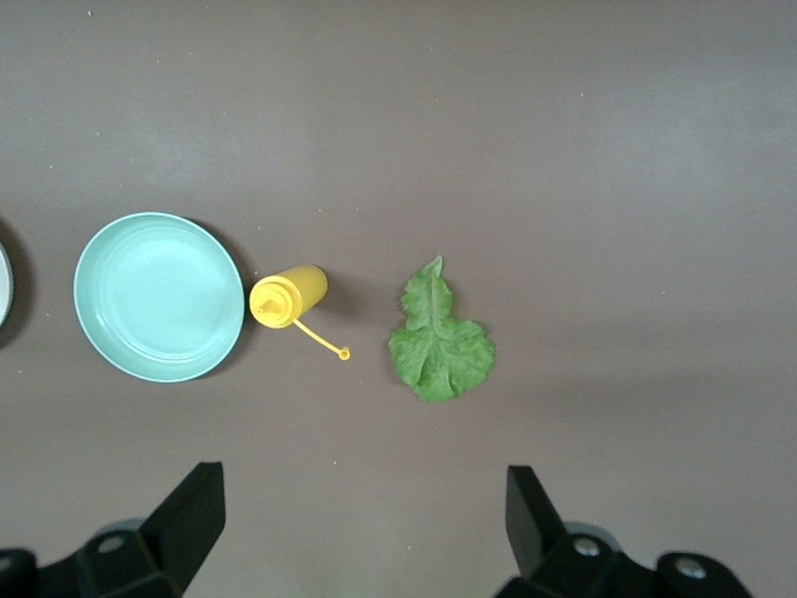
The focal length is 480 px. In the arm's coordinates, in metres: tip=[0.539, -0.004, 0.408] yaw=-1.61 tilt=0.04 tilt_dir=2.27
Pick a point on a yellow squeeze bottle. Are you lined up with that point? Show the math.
Yellow squeeze bottle: pixel (283, 295)
Spot straight below the gripper: (399, 302)
Gap right in the image ≈ -0.097 m
Gap up in the image ≈ 0.027 m
Image right, in the arm's axes = (cos(yaw), sin(yaw)) = (cos(-1.61), sin(-1.61)) = (-0.039, -0.999)
Image up, in the arm's axes = (-sin(yaw), cos(yaw)) = (0.999, -0.039)
Move = gap right × image right + gap up × image up = -0.097 × (-0.039, -0.999) + 0.027 × (0.999, -0.039) = (0.031, 0.096) m
Target = tip + move = (0.539, -0.004) + (0.031, 0.096) = (0.570, 0.092) m
Length of the move = √(0.031² + 0.096²) = 0.101 m
Lined up (within 0.02 m)? 0.101 ≥ 0.02, so no
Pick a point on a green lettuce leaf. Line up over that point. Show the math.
Green lettuce leaf: pixel (443, 354)
Spot straight below the gripper: (399, 302)
Gap right in the image ≈ 0.051 m
Gap up in the image ≈ -0.061 m
Image right, in the arm's axes = (cos(yaw), sin(yaw)) = (cos(-1.61), sin(-1.61)) = (-0.039, -0.999)
Image up, in the arm's axes = (-sin(yaw), cos(yaw)) = (0.999, -0.039)
Move = gap right × image right + gap up × image up = 0.051 × (-0.039, -0.999) + (-0.061) × (0.999, -0.039) = (-0.063, -0.049) m
Target = tip + move = (0.539, -0.004) + (-0.063, -0.049) = (0.476, -0.053) m
Length of the move = √((-0.063)² + (-0.049)²) = 0.080 m
Lined up before the move (within 0.02 m)? 0.080 ≥ 0.02, so no
